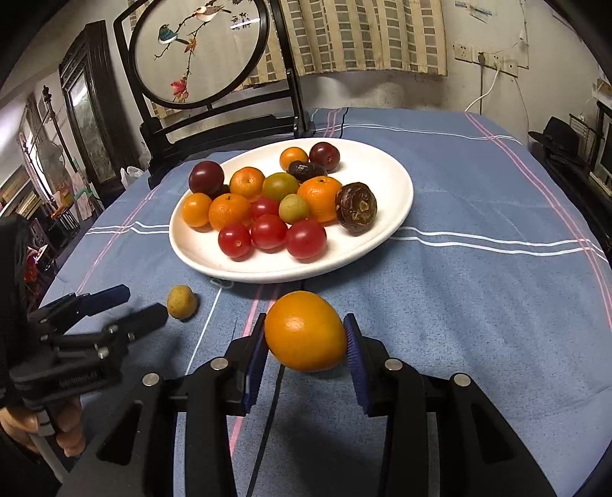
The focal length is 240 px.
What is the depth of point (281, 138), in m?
0.43
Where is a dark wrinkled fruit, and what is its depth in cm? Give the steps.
Pixel: (355, 200)
Edge pixels: (352, 182), (360, 233)
Size in the image = sqrt((360 - 352)**2 + (233 - 182)**2) = 52 px
True size ~ 4.3 cm
Depth = focal length * true size / size in the image = 240 * 4.3 / 52 = 19.8 cm
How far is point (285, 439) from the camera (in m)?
0.11
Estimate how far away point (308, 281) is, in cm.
18.1
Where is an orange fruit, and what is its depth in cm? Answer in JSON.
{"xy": [302, 328], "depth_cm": 9.6}
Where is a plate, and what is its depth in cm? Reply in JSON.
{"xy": [366, 164], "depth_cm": 26.4}
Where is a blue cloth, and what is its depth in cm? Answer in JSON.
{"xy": [492, 282], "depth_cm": 14.4}
